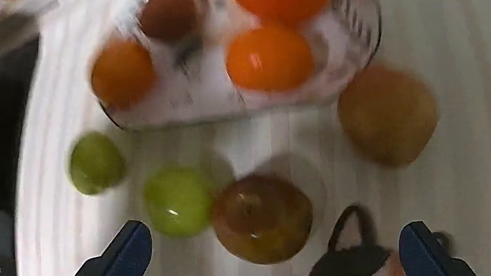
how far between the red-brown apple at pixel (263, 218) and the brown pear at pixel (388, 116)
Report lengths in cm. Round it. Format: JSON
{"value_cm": 10}

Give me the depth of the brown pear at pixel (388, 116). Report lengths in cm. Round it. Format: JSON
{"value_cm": 18}

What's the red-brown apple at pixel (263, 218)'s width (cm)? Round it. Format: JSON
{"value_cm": 6}

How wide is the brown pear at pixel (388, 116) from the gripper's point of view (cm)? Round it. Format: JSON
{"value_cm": 6}

